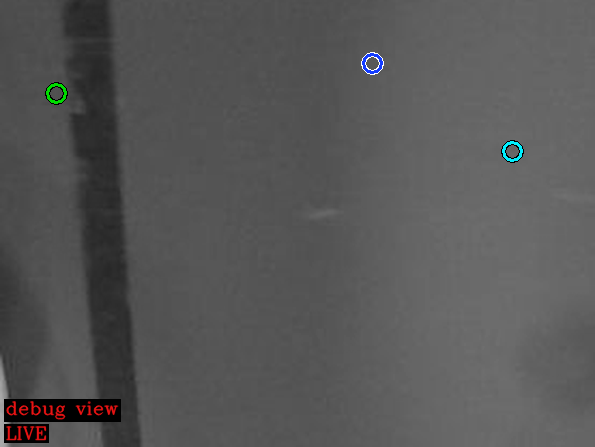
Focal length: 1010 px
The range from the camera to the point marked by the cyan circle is 23 cm.
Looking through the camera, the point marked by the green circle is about 21 cm away.
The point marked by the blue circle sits 22 cm from the camera.
